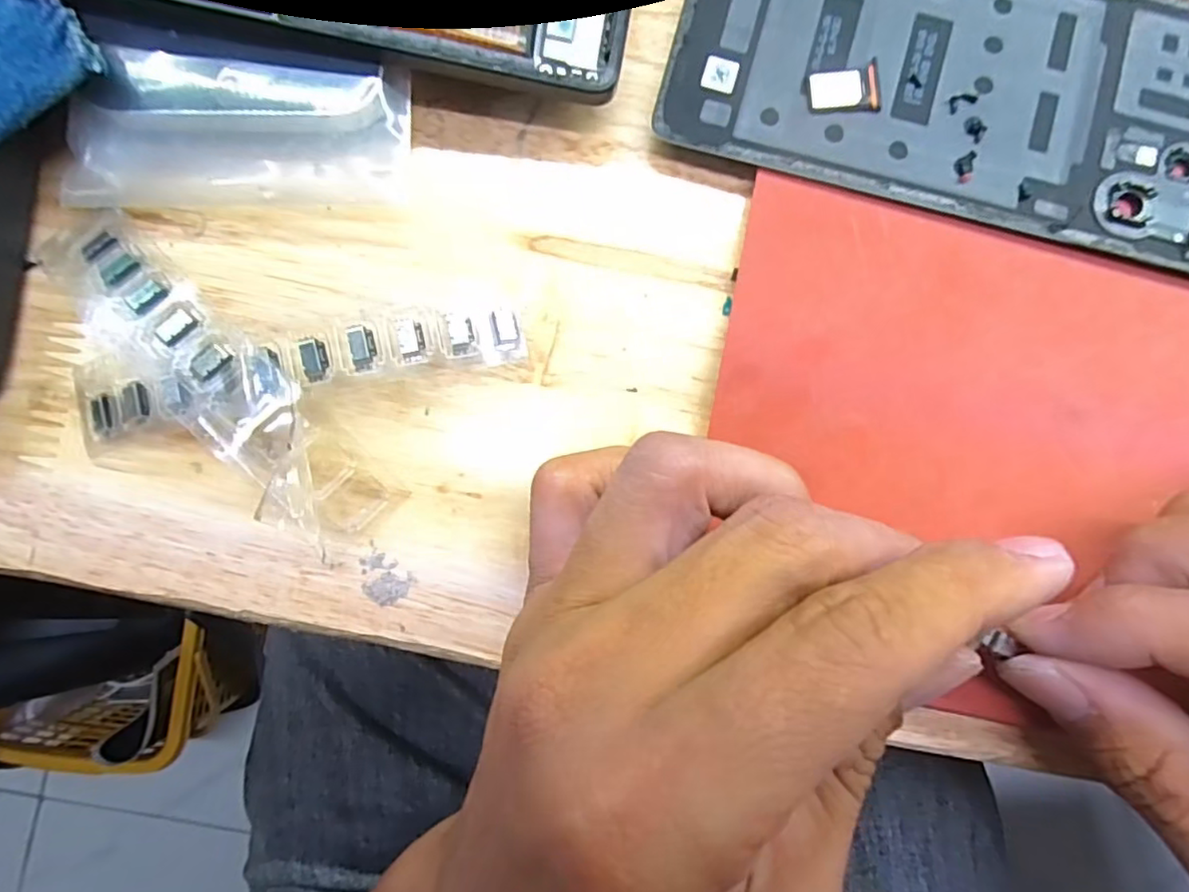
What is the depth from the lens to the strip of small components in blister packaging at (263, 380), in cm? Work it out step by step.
Opposite edges: (48, 244), (527, 356)
Real span parallel to the image plane ≈ 12.0 cm
Apparent span = √((527 − 48)² + (356 − 244)²) = 492 px
Focal length ≈ 620 px
Distance = focal length × real span / apparent span = 620 × 12.0 / 492 = 15.1 cm
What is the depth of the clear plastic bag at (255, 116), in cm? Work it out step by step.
Opposite edges: (67, 125), (410, 125)
Real span parallel to the image plane ≈ 8.7 cm
Apparent span = 410 − 67 = 343 px
Distance = focal length × real span / apparent span = 620 × 8.7 / 343 = 15.7 cm
